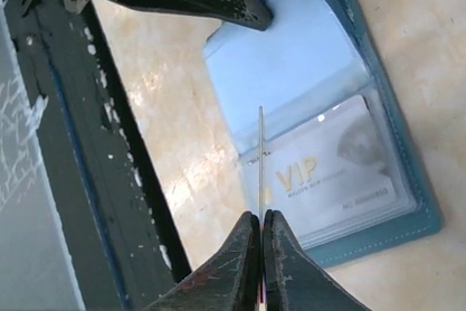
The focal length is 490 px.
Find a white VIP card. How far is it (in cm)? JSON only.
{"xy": [326, 176], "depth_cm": 24.0}
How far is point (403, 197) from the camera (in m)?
0.215
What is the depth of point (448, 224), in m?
0.215
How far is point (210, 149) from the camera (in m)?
0.314
